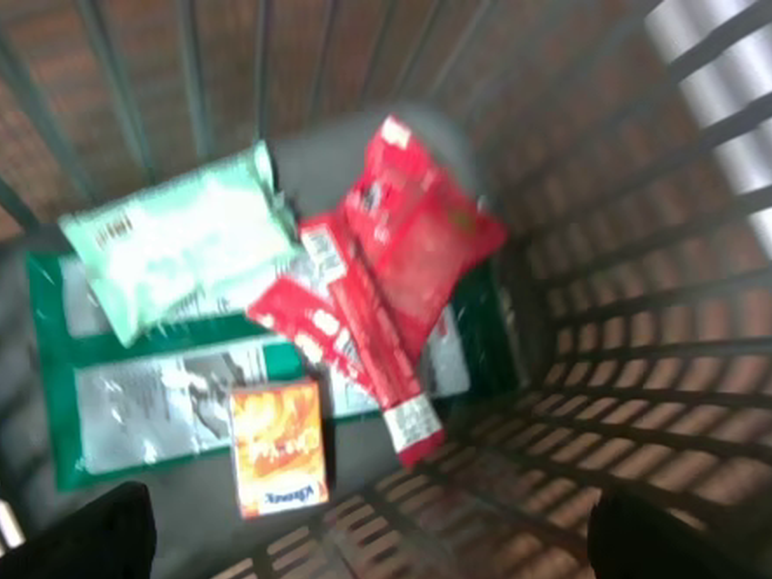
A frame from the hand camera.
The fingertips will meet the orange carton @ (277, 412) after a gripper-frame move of 0.051 m to the left, 0.119 m down and 0.193 m forward.
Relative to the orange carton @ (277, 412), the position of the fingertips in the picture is lower.
